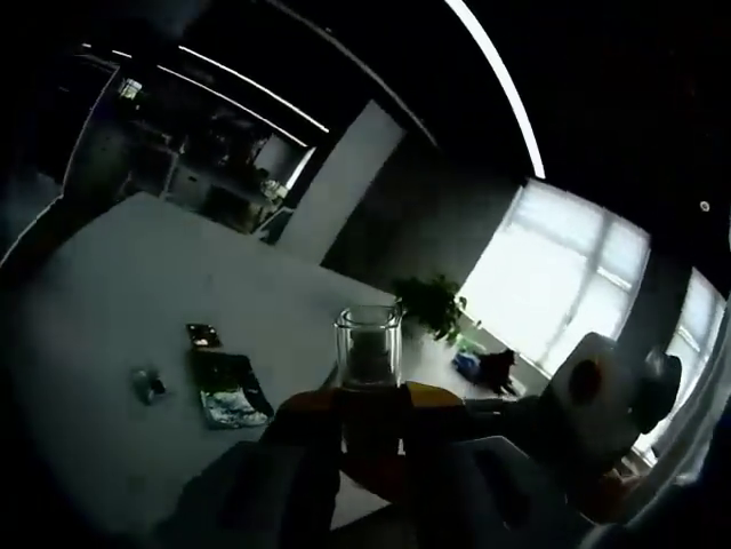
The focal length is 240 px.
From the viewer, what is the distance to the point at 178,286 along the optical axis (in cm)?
44.0

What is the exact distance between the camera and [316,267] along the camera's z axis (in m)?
1.35

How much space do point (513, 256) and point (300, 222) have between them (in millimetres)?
2544

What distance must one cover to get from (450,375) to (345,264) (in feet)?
10.08

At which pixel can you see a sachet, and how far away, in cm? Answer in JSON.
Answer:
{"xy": [229, 391], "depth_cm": 30.8}

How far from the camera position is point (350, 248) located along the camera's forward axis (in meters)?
3.85

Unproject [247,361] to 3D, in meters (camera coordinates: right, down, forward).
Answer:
(-0.236, 0.169, 0.400)

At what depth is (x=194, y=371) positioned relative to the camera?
293 millimetres

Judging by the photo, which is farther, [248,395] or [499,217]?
[499,217]

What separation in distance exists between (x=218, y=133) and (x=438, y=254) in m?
4.48

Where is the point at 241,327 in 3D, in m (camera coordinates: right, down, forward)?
(-0.291, 0.121, 0.483)

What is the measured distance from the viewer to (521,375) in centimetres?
182.1

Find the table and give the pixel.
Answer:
[103,297]

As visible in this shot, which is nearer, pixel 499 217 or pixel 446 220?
pixel 499 217

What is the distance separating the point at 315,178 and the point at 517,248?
2486 mm

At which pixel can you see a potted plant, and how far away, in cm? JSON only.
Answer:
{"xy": [432, 307], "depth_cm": 105.3}

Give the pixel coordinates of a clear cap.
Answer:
(368, 348)

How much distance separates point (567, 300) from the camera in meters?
1.77

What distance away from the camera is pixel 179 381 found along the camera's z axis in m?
0.26

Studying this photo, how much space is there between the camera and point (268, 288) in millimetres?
748

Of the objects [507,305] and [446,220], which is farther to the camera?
[446,220]
